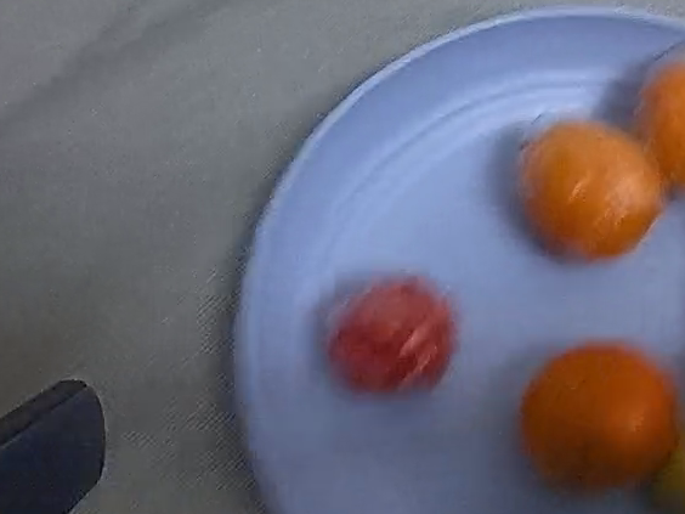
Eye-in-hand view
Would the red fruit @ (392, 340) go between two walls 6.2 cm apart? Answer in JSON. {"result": true}
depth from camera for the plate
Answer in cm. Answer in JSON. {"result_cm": 21.4}
